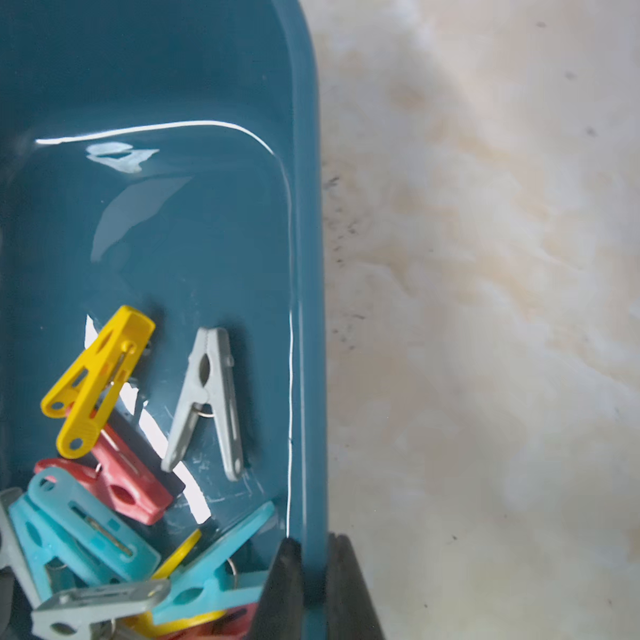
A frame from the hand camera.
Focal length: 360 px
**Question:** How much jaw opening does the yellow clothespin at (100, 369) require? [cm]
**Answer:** approx. 2 centimetres

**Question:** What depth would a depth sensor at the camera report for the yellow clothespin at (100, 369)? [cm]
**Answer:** approx. 13 centimetres

